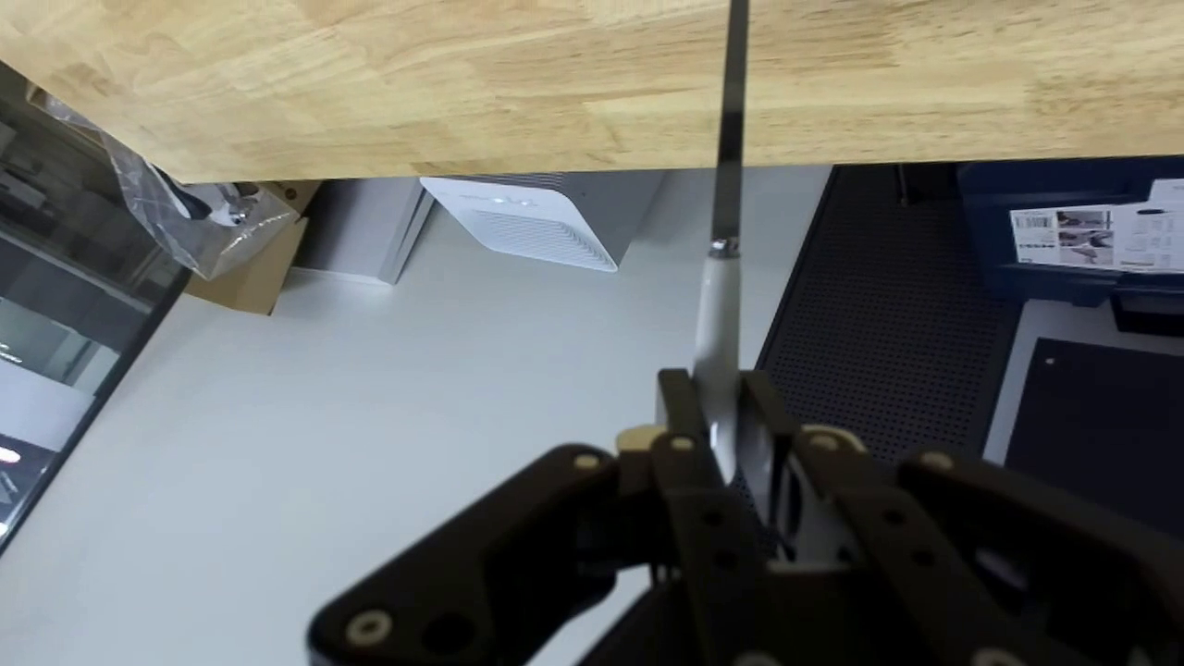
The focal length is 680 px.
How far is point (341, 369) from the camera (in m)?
1.641
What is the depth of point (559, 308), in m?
1.326
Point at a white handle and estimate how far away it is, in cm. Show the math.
Pixel: (717, 336)
Edge pixels: (692, 368), (738, 369)
Size in the image = √((738 − 692)² + (369 − 368)²) = 46 px
True size ≈ 1.1 cm
Distance = focal length × true size ÷ size in the image = 680 × 1.1 ÷ 46 = 16.3 cm
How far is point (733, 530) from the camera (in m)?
0.095
